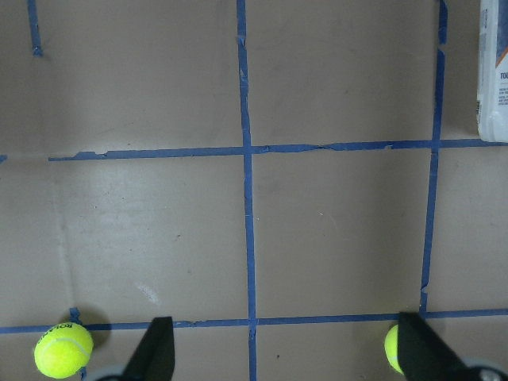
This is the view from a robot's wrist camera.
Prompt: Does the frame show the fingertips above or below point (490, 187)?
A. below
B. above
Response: A

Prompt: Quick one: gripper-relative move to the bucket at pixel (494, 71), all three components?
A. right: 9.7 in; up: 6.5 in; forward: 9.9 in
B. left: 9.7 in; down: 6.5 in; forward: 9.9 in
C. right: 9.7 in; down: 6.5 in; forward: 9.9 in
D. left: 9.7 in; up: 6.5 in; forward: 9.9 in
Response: A

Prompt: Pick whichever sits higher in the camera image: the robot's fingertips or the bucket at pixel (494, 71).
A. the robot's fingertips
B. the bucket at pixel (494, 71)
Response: B

